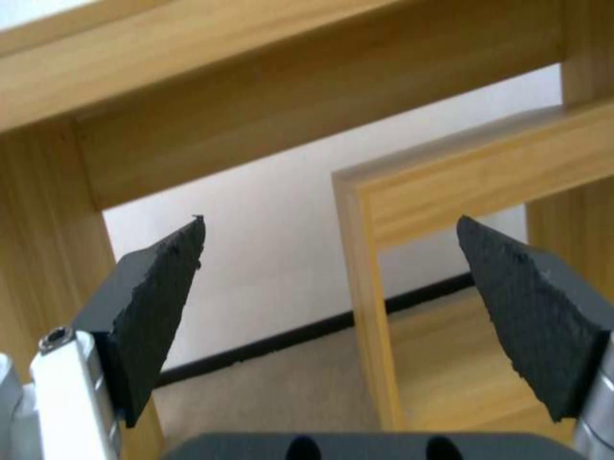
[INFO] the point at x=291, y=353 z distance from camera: 1.104 m.
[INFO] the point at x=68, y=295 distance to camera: 0.700 m.
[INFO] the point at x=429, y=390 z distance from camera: 0.656 m.
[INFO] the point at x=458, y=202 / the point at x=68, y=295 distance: 0.836 m.
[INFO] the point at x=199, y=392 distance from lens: 1.052 m.
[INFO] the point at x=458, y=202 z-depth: 0.521 m.
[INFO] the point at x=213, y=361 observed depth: 1.153 m.
